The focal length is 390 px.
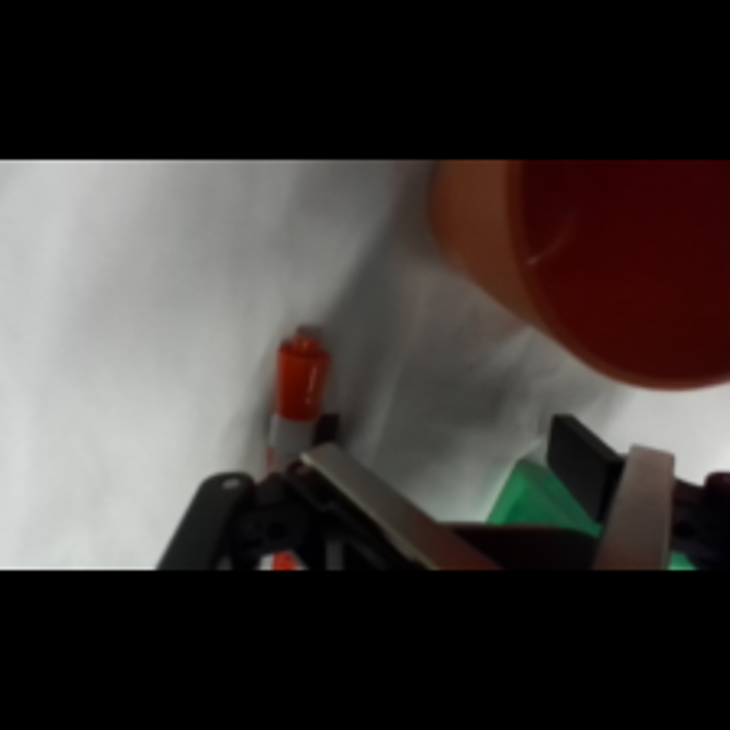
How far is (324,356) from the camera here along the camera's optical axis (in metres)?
0.14

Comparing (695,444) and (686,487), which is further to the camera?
(695,444)

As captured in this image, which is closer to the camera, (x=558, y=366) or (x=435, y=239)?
(x=435, y=239)

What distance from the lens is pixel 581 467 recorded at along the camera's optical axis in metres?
0.12

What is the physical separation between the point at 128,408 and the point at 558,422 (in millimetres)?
151

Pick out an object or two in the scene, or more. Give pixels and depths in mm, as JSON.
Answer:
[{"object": "red pen", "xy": [301, 376], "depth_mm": 138}, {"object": "green block", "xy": [545, 503], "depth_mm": 159}]

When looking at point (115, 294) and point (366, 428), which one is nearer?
point (115, 294)

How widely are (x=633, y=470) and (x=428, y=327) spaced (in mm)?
77

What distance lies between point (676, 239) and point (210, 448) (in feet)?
0.54

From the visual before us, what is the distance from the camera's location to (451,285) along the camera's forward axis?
5.62 inches

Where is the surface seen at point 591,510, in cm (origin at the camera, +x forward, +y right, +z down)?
(12.1, 6.9, 4.3)

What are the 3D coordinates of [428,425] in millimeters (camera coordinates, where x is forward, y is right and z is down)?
(158, 25, 22)

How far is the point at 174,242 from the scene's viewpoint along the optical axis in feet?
0.41

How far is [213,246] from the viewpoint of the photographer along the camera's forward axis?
0.419 feet

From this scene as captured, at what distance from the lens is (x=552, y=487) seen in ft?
0.54

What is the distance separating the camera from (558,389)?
162mm

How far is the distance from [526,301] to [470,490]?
0.398ft

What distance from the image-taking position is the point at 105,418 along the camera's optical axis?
0.14 m
